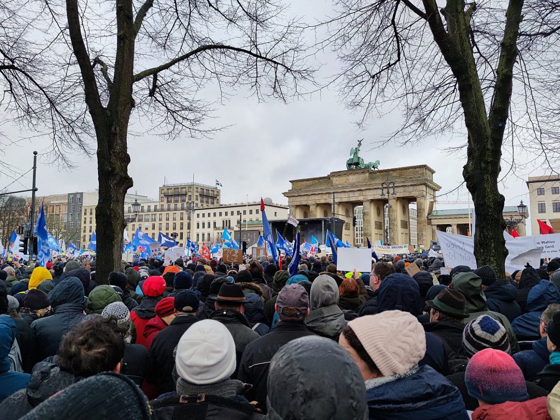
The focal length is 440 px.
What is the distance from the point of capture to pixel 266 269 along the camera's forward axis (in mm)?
10148

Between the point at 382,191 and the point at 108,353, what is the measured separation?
66505 mm

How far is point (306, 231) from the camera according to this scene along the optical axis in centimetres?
6319

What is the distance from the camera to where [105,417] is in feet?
3.59

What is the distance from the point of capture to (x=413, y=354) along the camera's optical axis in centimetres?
198

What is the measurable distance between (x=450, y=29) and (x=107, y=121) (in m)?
5.88

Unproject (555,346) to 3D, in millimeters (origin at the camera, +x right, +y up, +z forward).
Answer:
(1732, -856, 2742)

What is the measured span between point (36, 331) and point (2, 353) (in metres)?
1.30

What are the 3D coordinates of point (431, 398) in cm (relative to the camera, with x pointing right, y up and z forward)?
(66, -82, 189)

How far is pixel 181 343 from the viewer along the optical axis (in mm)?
2256

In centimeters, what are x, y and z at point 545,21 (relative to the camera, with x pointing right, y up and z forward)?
(448, 317, 734)

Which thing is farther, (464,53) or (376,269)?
(464,53)

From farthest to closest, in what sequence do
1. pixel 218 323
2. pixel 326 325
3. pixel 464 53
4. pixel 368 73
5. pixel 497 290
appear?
pixel 368 73 > pixel 464 53 > pixel 497 290 > pixel 326 325 > pixel 218 323

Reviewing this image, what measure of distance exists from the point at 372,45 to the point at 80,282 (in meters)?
6.73

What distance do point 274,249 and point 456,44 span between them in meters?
6.02

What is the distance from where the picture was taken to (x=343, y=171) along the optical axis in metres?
74.7

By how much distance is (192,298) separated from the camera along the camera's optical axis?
415 cm

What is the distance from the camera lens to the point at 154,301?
4824mm

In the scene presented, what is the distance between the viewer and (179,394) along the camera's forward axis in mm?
2180

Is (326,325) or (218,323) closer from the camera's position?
(218,323)

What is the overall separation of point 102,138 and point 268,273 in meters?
4.65

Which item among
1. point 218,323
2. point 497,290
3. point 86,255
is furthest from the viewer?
point 86,255

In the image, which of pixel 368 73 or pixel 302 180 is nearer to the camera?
pixel 368 73
